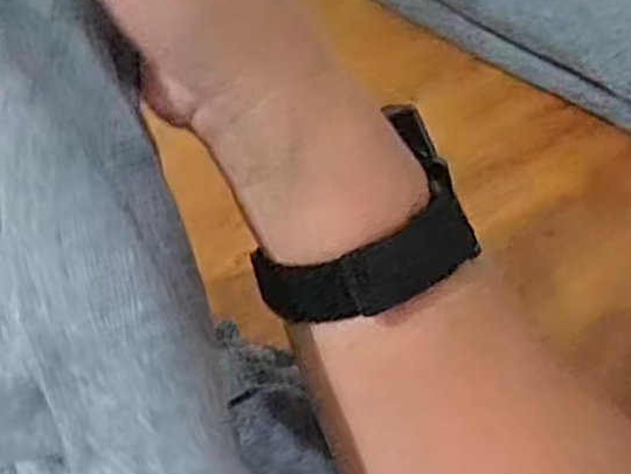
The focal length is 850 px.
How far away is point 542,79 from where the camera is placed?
52.4 centimetres

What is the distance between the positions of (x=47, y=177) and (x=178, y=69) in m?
0.046

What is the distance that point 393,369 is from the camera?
260 mm

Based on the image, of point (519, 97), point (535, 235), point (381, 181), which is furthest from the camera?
point (519, 97)

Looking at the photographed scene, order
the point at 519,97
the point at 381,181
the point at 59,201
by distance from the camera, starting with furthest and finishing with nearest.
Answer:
the point at 519,97 > the point at 381,181 > the point at 59,201

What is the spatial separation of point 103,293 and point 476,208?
29.5cm

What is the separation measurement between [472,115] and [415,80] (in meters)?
0.048

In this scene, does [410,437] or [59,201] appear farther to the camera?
[410,437]

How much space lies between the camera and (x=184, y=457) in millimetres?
228

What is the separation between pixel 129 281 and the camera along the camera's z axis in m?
0.221

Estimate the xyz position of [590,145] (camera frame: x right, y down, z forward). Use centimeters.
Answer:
(17.0, -5.6, 51.1)

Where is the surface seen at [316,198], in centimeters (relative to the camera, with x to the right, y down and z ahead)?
(0.0, -1.1, 24.3)

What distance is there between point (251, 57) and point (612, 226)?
310 millimetres

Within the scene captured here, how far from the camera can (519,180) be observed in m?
0.487

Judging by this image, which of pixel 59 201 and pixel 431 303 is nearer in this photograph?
pixel 59 201

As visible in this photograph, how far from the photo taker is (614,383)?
40.8 cm

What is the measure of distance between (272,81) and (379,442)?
11.8 cm

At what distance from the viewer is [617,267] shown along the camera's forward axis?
0.451 m

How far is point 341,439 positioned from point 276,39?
12.9cm

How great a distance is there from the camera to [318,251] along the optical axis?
250 mm

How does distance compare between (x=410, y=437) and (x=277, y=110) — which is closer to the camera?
(x=277, y=110)

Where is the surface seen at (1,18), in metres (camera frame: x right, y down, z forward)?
(-0.078, -0.054, 0.213)

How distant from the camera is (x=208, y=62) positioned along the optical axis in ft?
0.750
